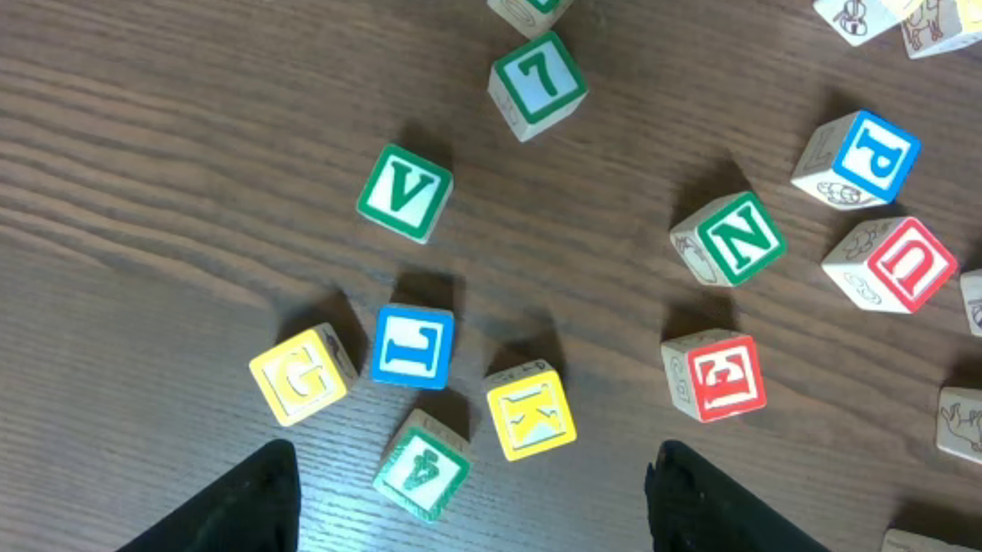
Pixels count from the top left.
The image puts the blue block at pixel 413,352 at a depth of 0.232 metres.
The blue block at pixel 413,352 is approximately 0.030 metres in width.
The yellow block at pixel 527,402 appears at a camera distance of 0.233 metres.
